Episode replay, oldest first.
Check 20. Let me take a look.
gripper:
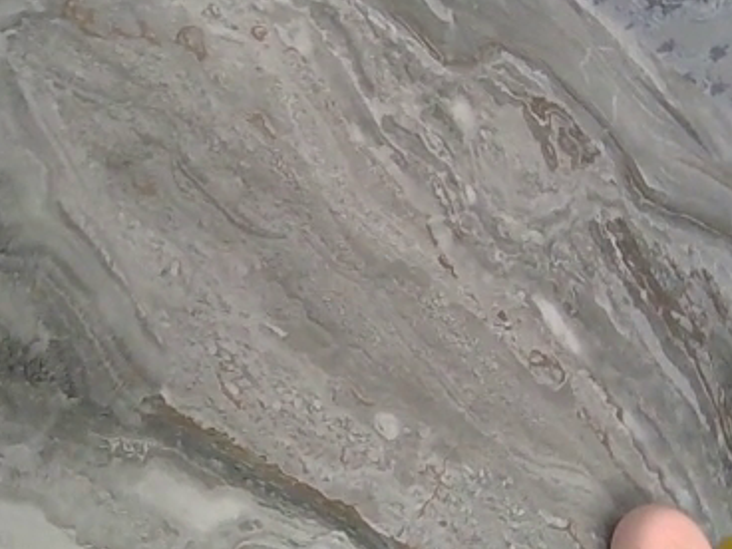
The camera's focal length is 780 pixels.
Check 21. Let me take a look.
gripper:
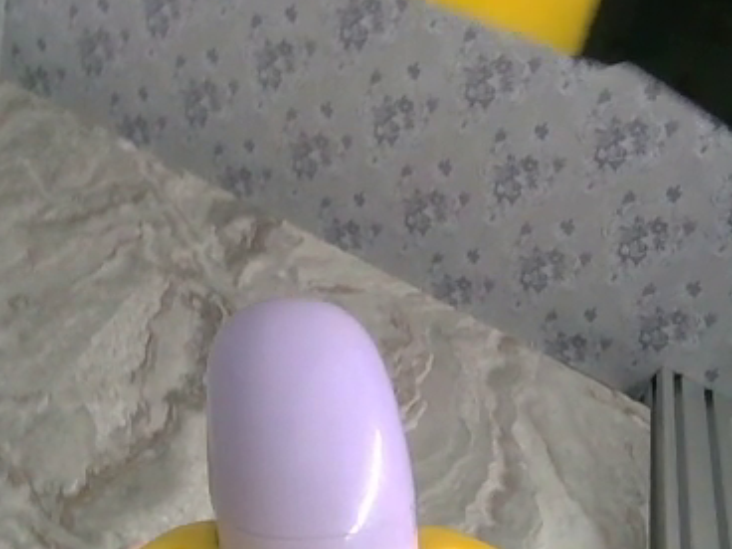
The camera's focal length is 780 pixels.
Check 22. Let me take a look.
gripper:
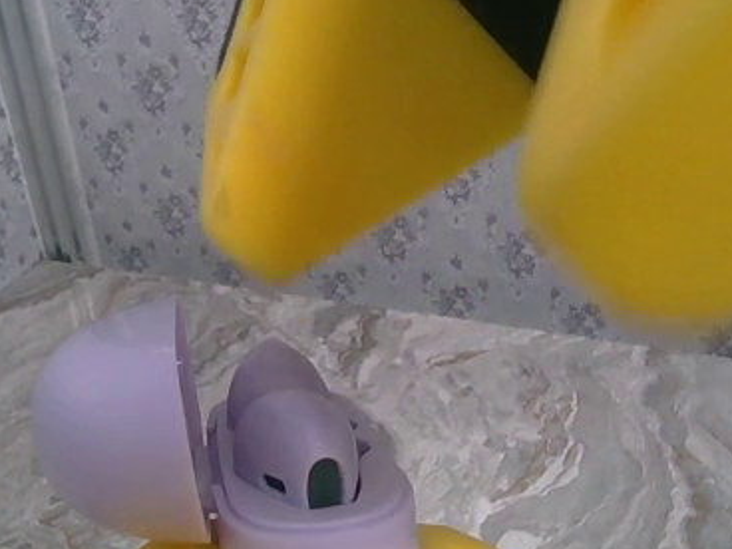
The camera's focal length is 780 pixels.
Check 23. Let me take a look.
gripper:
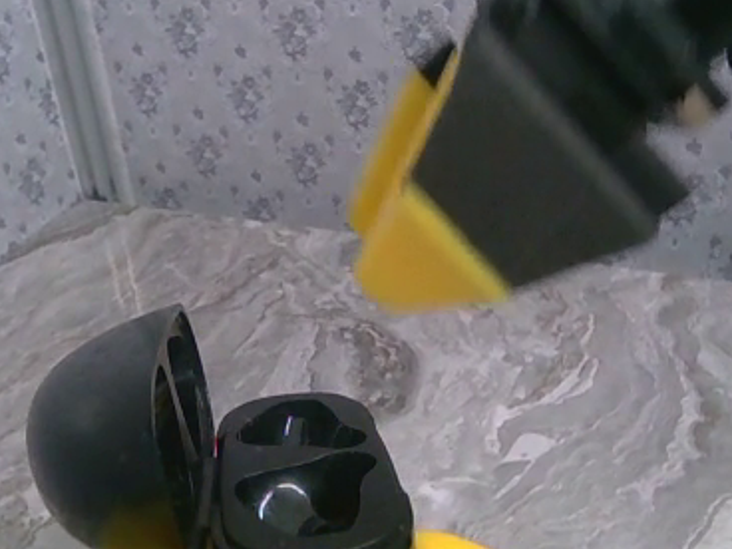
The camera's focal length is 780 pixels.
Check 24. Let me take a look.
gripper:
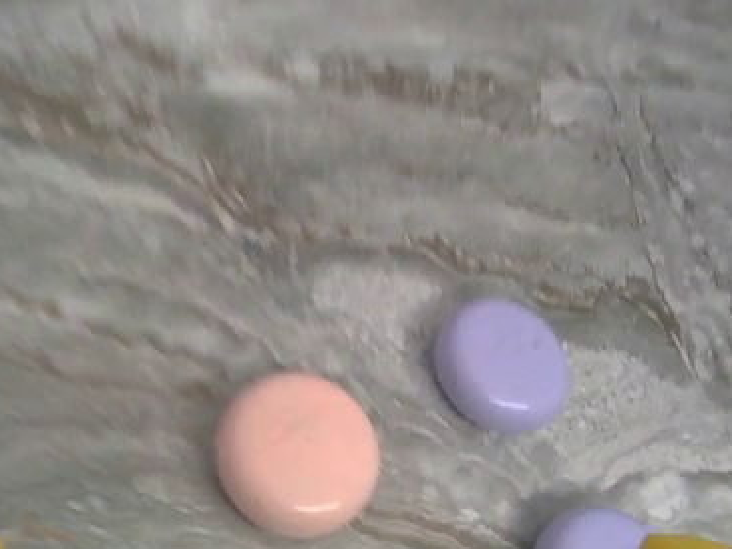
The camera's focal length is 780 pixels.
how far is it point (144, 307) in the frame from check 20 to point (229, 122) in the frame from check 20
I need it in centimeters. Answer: The Euclidean distance from point (144, 307) in the frame from check 20 to point (229, 122) in the frame from check 20 measures 8.9 centimetres.
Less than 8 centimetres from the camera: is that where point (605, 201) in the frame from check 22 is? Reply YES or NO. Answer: YES
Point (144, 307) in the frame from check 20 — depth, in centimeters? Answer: From the lens, point (144, 307) in the frame from check 20 is about 24.9 centimetres away.
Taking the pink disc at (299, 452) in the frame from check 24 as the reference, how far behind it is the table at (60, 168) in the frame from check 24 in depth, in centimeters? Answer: The offset in depth of the table at (60, 168) in the frame from check 24 relative to the pink disc at (299, 452) in the frame from check 24 is 4.6 centimetres.
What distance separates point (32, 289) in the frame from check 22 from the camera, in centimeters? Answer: The picture puts point (32, 289) in the frame from check 22 at a depth of 72.7 centimetres.
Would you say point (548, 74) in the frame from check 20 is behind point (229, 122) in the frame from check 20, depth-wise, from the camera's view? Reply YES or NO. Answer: YES
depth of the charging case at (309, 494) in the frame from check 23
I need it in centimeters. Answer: Looking through the camera, the charging case at (309, 494) in the frame from check 23 is about 8.5 centimetres away.
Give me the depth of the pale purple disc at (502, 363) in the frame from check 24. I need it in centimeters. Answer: Measured from the camera, the pale purple disc at (502, 363) in the frame from check 24 is 27.1 centimetres away.
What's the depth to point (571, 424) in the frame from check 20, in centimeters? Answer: Seen from the camera, point (571, 424) in the frame from check 20 lies at a depth of 34.0 centimetres.
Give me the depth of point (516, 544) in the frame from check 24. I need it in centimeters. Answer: The distance from the camera to point (516, 544) in the frame from check 24 is 25.7 centimetres.
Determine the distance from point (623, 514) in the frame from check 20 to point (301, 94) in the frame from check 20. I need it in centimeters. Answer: The 3D distance between point (623, 514) in the frame from check 20 and point (301, 94) in the frame from check 20 comes to 22.3 centimetres.
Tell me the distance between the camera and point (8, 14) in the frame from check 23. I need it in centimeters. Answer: From where the picture was taken, point (8, 14) in the frame from check 23 is about 72.2 centimetres away.
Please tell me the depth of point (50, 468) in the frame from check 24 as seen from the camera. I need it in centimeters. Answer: The camera is separated from point (50, 468) in the frame from check 24 by 21.3 centimetres.
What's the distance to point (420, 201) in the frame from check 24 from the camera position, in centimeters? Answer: Relative to the camera, point (420, 201) in the frame from check 24 sits at a depth of 32.7 centimetres.
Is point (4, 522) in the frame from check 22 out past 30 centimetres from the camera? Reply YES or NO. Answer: YES
